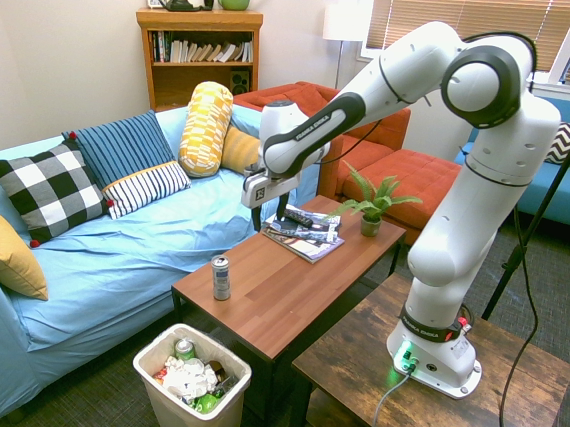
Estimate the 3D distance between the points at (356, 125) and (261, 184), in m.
0.310
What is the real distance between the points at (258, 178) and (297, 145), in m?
0.200
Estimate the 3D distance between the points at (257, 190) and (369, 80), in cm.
38.3
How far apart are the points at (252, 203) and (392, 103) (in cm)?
41.5
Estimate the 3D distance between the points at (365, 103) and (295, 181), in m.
0.392
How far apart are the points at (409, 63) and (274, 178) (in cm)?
43.1
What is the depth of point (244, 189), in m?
1.010
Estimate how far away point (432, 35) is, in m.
0.642
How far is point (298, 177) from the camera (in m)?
1.106
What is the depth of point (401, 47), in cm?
67.9
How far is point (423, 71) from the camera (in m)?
0.668
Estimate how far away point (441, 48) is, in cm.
64.0
